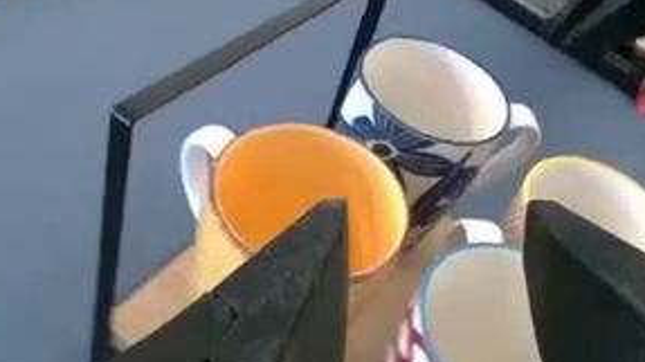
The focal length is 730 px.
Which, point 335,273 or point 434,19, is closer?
point 335,273

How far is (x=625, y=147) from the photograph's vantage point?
2.212 feet

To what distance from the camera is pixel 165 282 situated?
1.241ft

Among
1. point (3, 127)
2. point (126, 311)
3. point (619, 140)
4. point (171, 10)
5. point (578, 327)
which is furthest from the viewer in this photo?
point (619, 140)

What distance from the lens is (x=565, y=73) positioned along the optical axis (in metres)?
0.73

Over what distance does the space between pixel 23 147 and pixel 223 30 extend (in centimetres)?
19.8

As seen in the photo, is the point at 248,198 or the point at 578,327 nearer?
the point at 578,327

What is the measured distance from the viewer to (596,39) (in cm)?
52.8

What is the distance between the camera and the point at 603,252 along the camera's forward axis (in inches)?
3.34

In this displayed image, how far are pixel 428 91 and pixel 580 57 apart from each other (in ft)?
1.42

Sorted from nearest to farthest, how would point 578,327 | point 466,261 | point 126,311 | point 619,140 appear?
point 578,327 → point 466,261 → point 126,311 → point 619,140

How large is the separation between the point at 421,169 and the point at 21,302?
0.23 metres

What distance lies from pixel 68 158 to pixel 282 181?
0.20 meters

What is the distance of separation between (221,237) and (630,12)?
372 mm

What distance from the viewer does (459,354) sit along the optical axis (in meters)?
0.28

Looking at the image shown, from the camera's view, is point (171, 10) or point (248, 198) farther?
point (171, 10)

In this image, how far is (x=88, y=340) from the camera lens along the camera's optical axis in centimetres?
40.3

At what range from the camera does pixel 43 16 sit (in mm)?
551

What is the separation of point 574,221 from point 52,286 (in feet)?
1.22

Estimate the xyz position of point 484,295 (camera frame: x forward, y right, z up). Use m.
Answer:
(0.304, 0.068, -0.047)

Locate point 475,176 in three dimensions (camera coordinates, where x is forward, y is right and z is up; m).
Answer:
(0.372, 0.079, 0.003)

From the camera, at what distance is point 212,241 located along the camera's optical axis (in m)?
0.30

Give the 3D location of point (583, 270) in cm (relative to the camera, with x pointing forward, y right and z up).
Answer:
(8.3, 3.0, -1.0)
